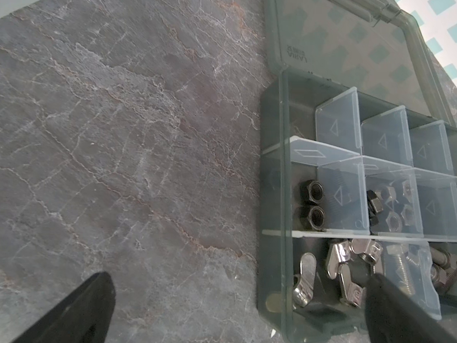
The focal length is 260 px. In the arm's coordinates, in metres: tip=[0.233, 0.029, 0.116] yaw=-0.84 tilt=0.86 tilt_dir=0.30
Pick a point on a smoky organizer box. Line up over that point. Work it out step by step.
Smoky organizer box: pixel (273, 270)
Spot straight below the gripper: (167, 259)
Gap right in the image ≈ 0.071 m
Gap up in the image ≈ -0.007 m
Image right, in the arm's axes = (cos(yaw), sin(yaw)) = (cos(-0.84), sin(-0.84)) = (0.667, -0.745)
Image up, in the arm's axes = (-sin(yaw), cos(yaw)) = (0.745, 0.667)
Move = gap right × image right + gap up × image up = 0.071 × (0.667, -0.745) + (-0.007) × (0.745, 0.667) = (0.042, -0.058) m
Target = tip + move = (0.233, 0.029) + (0.042, -0.058) = (0.275, -0.029) m
Distance to move = √(0.042² + (-0.058)²) = 0.072 m
Lined up before the move (within 0.02 m)? 0.072 ≥ 0.02, so no
